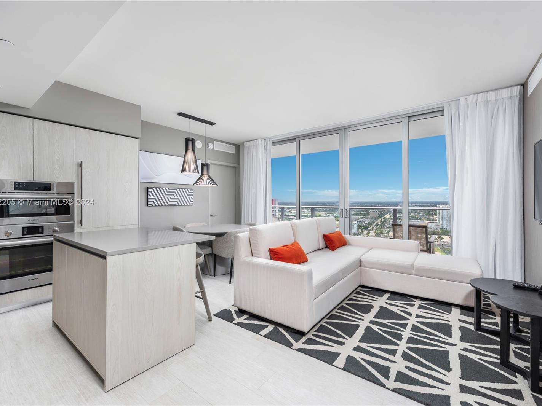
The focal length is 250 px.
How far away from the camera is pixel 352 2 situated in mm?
1785

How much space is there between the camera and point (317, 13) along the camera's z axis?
1.90 meters

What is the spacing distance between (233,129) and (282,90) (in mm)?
2089

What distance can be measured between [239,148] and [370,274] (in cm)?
455

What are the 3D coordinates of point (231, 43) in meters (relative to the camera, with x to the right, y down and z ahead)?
(-0.36, -1.49, 2.30)

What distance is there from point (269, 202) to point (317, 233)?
7.21ft

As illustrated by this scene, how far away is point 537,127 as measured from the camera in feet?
8.36

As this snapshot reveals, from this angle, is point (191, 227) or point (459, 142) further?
point (191, 227)

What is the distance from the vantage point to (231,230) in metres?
3.80

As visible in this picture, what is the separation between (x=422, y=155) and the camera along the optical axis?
15.3 ft

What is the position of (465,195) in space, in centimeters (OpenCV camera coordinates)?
(277, -11, 341)

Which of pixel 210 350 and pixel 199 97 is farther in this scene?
pixel 199 97

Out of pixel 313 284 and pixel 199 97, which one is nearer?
pixel 313 284

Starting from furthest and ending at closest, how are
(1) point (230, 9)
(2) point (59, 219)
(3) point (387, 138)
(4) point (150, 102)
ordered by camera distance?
(3) point (387, 138), (4) point (150, 102), (2) point (59, 219), (1) point (230, 9)

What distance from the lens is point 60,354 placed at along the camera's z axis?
1985 millimetres

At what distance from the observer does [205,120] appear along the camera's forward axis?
4.59 m

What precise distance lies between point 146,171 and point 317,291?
3834mm

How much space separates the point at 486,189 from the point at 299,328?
125 inches

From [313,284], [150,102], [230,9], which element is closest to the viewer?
[230,9]

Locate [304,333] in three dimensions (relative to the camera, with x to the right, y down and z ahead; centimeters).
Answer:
(31, 119, 223)

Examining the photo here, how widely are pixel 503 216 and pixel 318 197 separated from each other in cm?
313

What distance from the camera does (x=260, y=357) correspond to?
1937mm

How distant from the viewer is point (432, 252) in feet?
14.0
